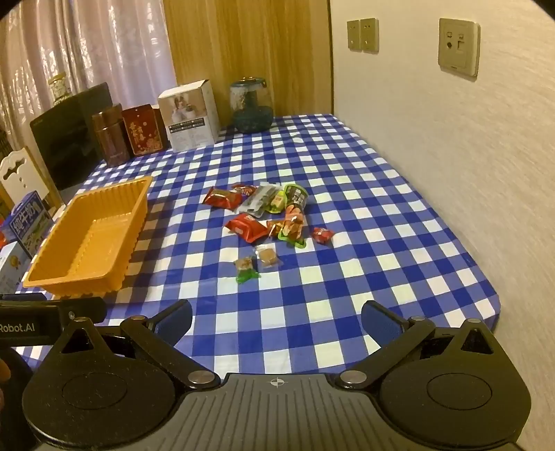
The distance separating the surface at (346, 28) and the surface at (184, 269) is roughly 74 cm.
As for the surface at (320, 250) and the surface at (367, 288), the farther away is the surface at (320, 250).
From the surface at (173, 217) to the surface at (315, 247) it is 27 cm.
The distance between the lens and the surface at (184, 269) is 36 cm.
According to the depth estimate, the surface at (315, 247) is 37 cm from the camera.
